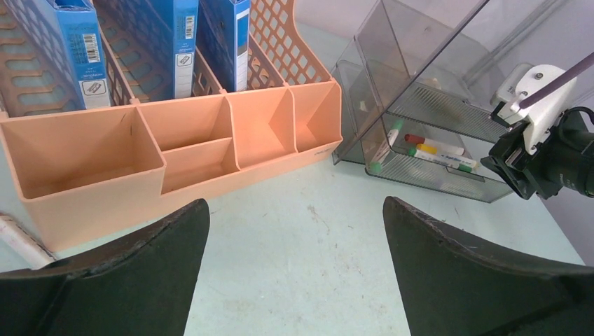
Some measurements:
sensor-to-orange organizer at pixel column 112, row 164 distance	28.1 cm
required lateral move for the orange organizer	Left
